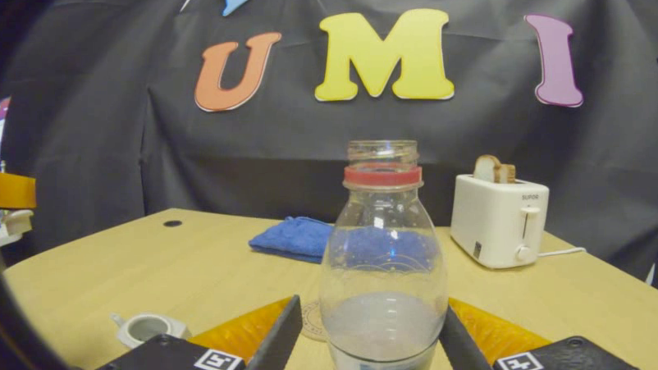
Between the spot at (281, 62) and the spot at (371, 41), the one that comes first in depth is the spot at (371, 41).
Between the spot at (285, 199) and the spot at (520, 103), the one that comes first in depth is the spot at (520, 103).
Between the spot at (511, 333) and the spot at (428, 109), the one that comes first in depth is the spot at (511, 333).
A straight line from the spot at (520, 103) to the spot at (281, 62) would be 67.8 centimeters long.
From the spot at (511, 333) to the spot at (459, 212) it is 48.6 centimeters.
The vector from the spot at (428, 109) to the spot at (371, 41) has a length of 27.0 centimeters.
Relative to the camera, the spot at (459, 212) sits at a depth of 52.2 centimeters.
